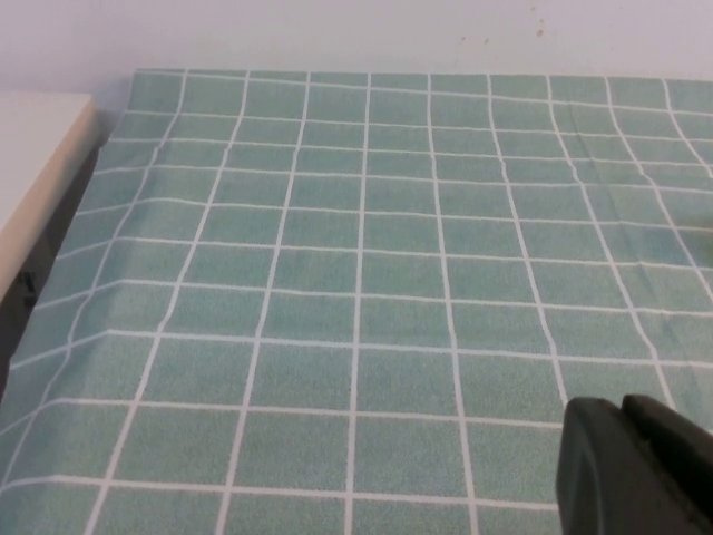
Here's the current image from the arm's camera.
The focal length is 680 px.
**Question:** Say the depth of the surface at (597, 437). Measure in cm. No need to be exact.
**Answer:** 10 centimetres

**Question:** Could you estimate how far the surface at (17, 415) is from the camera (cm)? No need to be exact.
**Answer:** 28 centimetres

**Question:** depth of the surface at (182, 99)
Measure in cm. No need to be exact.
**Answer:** 48 centimetres

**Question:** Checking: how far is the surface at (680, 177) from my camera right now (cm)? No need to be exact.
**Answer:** 44 centimetres

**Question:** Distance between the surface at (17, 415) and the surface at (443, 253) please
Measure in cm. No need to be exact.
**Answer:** 22 centimetres

